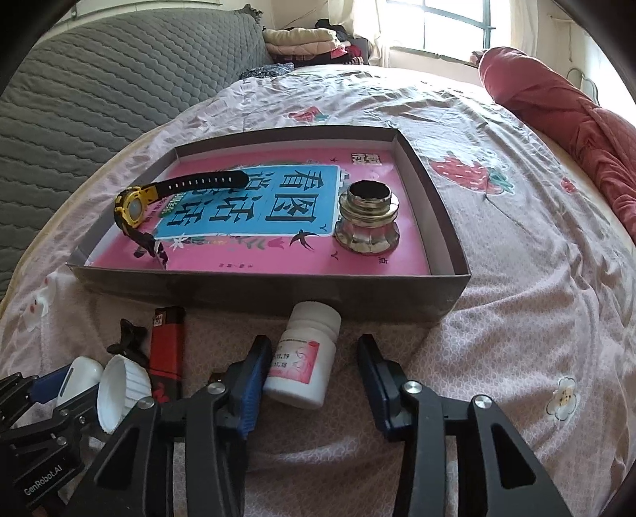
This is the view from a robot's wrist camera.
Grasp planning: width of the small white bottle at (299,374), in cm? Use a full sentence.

The small white bottle at (299,374) is approximately 2.5cm in width.

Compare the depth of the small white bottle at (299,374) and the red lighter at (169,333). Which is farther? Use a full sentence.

Of the two, the small white bottle at (299,374) and the red lighter at (169,333), the farther is the red lighter.

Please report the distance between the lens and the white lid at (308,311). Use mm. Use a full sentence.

The white lid at (308,311) sits 110mm from the camera.

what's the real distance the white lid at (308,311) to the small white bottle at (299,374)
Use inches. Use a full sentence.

Taking depth into account, the white lid at (308,311) and the small white bottle at (299,374) are 1.2in apart.

